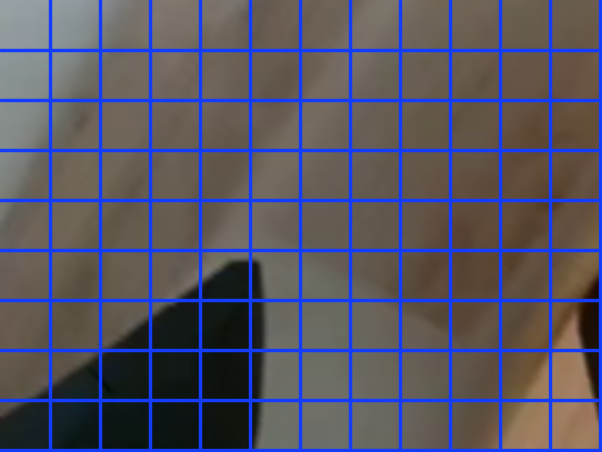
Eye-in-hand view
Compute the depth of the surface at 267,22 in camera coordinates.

Depth: 126 mm.

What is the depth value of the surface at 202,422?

Looks like 78 mm.

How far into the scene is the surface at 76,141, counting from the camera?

Approximately 130 mm.

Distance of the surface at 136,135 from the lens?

About 130 mm from the camera.

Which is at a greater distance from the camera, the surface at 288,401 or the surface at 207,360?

The surface at 288,401, I'd say.

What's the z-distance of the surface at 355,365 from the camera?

Looks like 148 mm.

